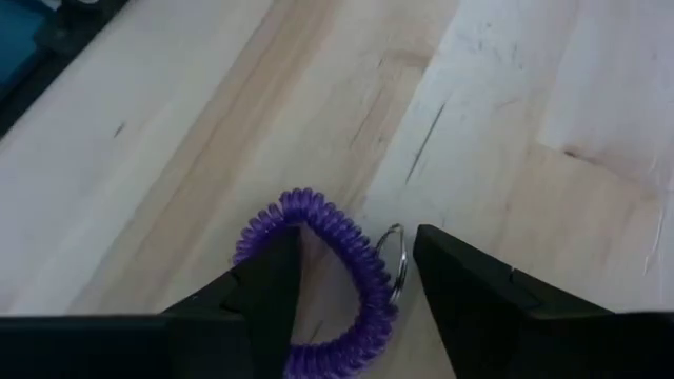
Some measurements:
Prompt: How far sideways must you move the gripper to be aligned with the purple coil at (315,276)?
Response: left by 16 millimeters

